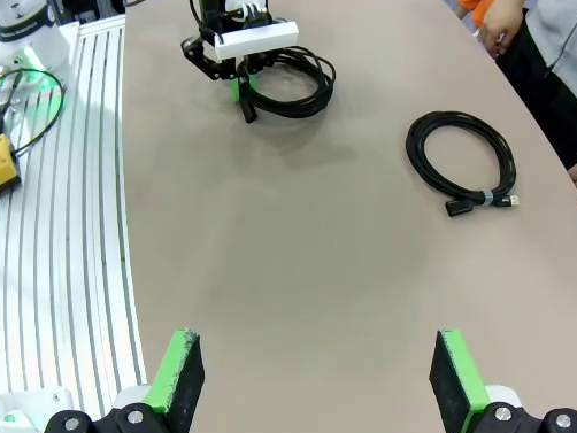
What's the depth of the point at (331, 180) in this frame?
Roughly 47.9 centimeters.
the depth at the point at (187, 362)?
About 12.5 centimeters.
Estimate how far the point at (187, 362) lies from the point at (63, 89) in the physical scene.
~80.6 centimeters
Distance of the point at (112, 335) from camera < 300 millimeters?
No.
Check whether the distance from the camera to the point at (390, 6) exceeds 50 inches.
No.
